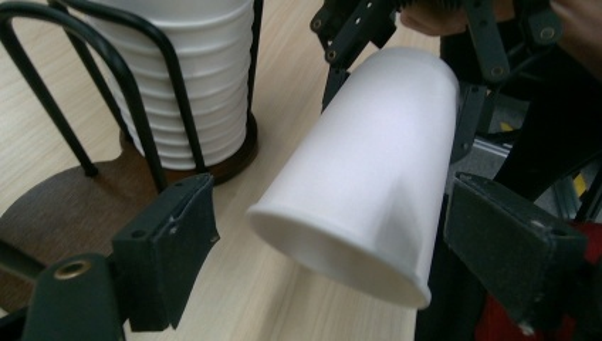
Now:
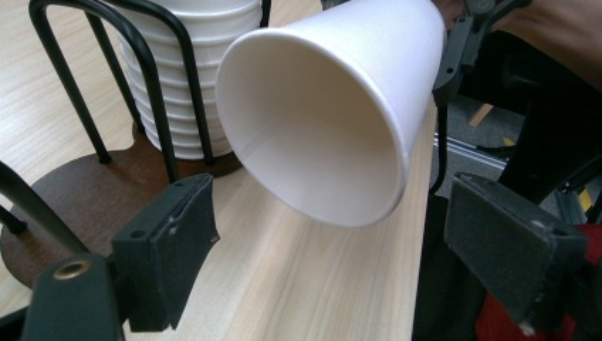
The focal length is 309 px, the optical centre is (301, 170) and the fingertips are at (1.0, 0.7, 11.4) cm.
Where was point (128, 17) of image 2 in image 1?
[104, 31]
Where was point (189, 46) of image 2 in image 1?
[174, 58]
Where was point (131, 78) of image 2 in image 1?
[114, 88]
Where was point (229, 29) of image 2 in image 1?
[218, 38]
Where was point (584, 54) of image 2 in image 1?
[596, 48]
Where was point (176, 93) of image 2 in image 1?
[162, 104]
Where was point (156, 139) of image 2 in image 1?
[142, 150]
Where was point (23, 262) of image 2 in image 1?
[6, 289]
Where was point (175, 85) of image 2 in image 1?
[161, 97]
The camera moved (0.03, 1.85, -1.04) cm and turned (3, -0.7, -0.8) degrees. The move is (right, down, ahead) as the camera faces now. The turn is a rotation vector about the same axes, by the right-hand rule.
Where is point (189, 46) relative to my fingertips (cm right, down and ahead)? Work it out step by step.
Same point in image 1: (174, 58)
Lens distortion: small
Corrected for the turn = (174, 58) rotated by (-3, 0.7, 0.8) degrees = (182, 75)
Shift in y = 75 - 46 = 29 px
Pixels from centre = 75 - 170 = -95 px
Depth = (focal length * move down - pixels from centre * move ahead) / shift = (309 * 1.85 - (-95) * (-1.04)) / 29 = (571.65 - 98.8) / 29 = 472.85 / 29 = 16.3 cm
Right of the camera = (x - centre x) * depth / focal length = (189 - 301) * 16.3 / 309 = -5.9 cm
Down from the camera = (y - centre y) * depth / focal length = (46 - 170) * 16.3 / 309 = -6.5 cm
Offset = (right, down, depth) - fingertips = (-5.9, -6.5, 16.3) - (1.0, 0.7, 11.4) = (-6.9, -7.2, 4.9) cm
Between the fingers? no
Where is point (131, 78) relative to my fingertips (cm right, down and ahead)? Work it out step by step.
Same point in image 1: (114, 88)
Lens distortion: small
Corrected for the turn = (114, 88) rotated by (-3, 0.7, 0.8) degrees = (122, 103)
Shift in y = 103 - 78 = 25 px
Pixels from centre = 103 - 170 = -67 px
Depth = (focal length * move down - pixels from centre * move ahead) / shift = (309 * 1.85 - (-67) * (-1.04)) / 25 = (571.65 - 69.68) / 25 = 501.97 / 25 = 20.1 cm
Right of the camera = (x - centre x) * depth / focal length = (131 - 301) * 20.1 / 309 = -11.1 cm
Down from the camera = (y - centre y) * depth / focal length = (78 - 170) * 20.1 / 309 = -6.0 cm
Offset = (right, down, depth) - fingertips = (-11.1, -6.0, 20.1) - (1.0, 0.7, 11.4) = (-12.1, -6.7, 8.7) cm
Between the fingers? no
